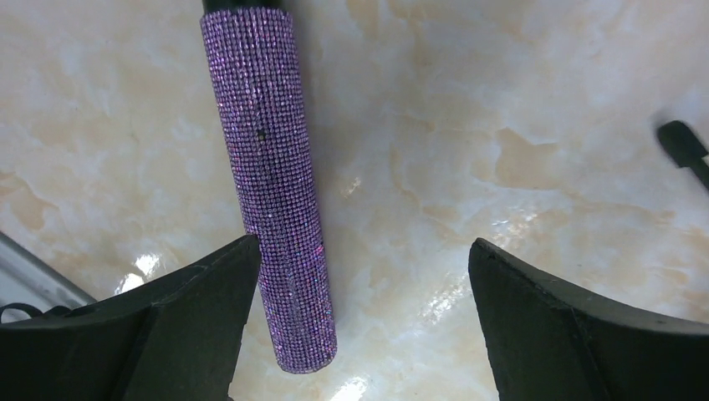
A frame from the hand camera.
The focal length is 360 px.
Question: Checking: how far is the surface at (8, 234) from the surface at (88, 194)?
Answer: 2.8in.

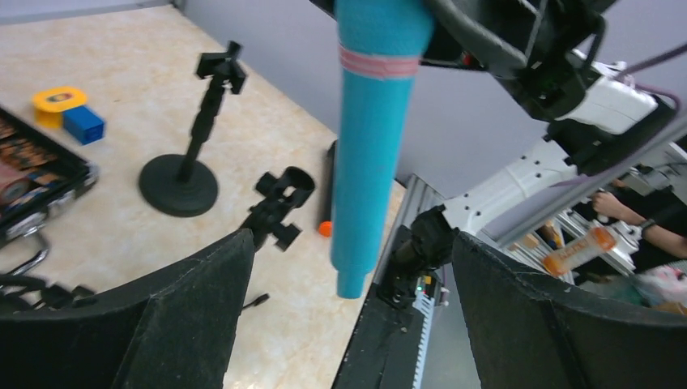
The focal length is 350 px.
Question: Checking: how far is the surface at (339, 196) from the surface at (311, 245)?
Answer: 15.9in.

